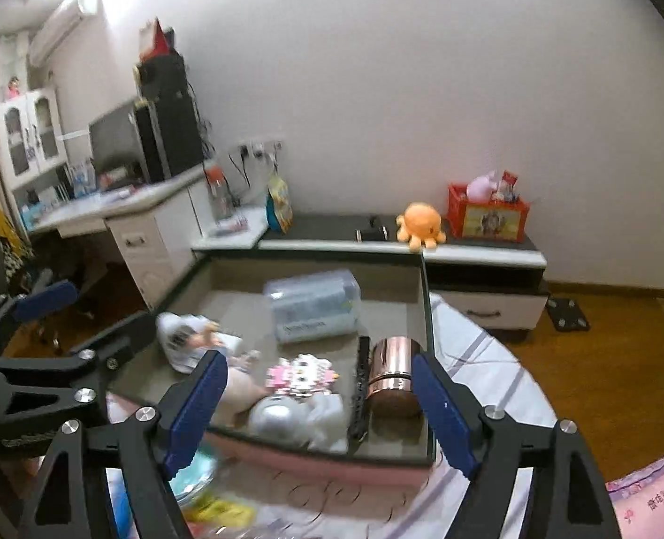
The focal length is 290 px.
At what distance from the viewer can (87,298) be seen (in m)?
1.57

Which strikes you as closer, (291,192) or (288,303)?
(288,303)

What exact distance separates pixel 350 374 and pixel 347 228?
3.267 ft

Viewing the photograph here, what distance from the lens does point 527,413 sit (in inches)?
7.38

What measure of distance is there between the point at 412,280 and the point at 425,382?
0.772 feet

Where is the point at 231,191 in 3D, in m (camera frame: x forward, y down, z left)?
(1.369, -0.400, 0.503)

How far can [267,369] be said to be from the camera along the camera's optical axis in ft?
0.86

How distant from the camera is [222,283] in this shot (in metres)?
0.38

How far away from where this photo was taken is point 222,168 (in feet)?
4.31

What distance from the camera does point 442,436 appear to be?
0.08 m

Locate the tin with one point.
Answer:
[392, 376]

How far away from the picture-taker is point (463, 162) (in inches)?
44.26

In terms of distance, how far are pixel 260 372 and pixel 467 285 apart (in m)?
0.95

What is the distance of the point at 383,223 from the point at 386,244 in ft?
0.61

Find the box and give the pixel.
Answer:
(324,451)

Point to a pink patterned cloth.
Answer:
(652,498)

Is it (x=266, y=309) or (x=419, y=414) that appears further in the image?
(x=266, y=309)

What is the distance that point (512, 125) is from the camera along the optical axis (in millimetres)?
977

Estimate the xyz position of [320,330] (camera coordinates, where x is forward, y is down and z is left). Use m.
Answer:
(0.280, 0.060, 0.011)

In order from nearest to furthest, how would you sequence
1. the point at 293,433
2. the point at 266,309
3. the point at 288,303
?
the point at 293,433 < the point at 288,303 < the point at 266,309
